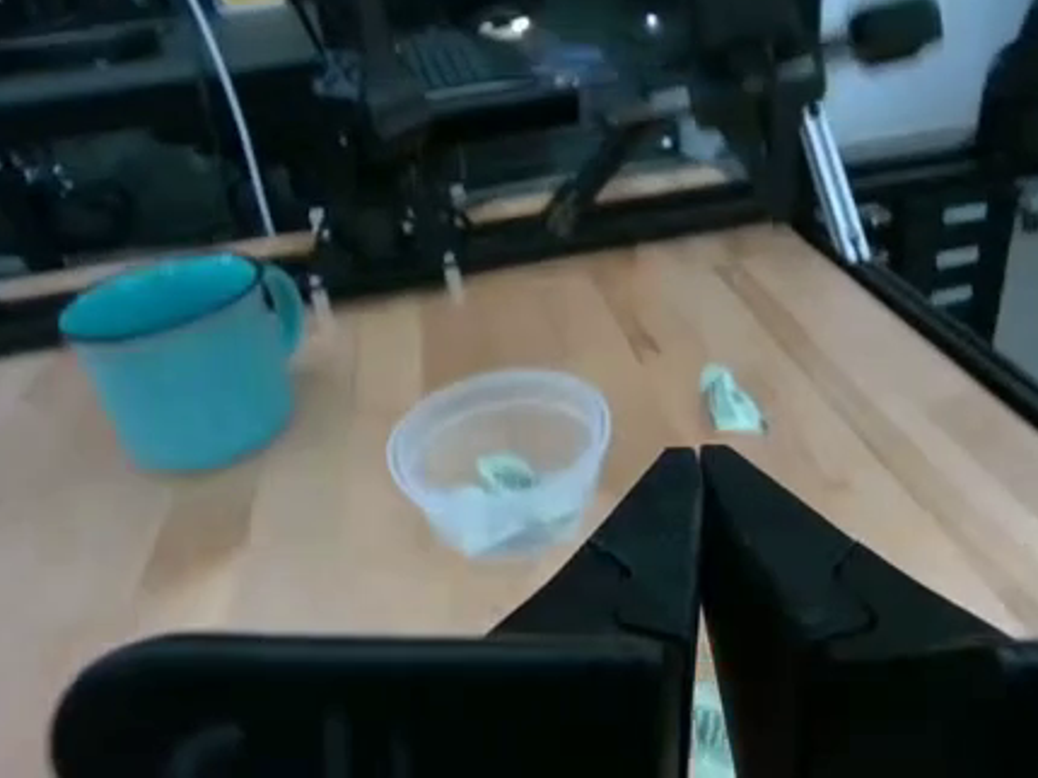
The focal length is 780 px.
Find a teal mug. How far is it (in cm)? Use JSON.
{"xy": [179, 329], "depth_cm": 40.7}
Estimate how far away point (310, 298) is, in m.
0.634
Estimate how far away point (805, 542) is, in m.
0.075
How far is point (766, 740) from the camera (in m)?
0.080
